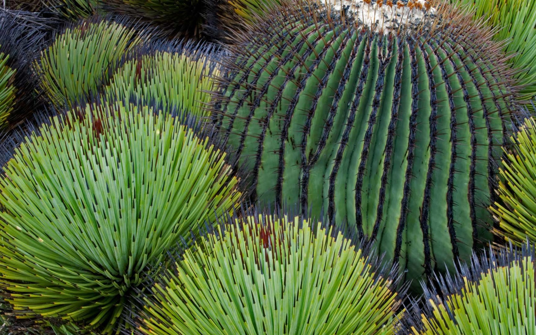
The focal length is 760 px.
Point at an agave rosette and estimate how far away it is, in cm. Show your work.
Location: (168, 77)
Edge pixels: (103, 88), (217, 72)
Span in pixels = √((217 - 103)² + (88 - 72)²) = 115 px
Physical span ≈ 29.1 cm
Depth = focal length × physical span / span in pixels = 760 × 29.1 / 115 = 192.3 cm
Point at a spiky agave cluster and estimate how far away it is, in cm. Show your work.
Location: (272, 283)
Edge pixels: (154, 286), (394, 281)
Span in pixels = √((394 - 154)² + (286 - 281)²) = 240 px
Physical span ≈ 39.5 cm
Depth = focal length × physical span / span in pixels = 760 × 39.5 / 240 = 125.1 cm
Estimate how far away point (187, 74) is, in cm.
193.3
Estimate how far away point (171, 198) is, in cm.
140.7
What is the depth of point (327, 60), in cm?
151.1
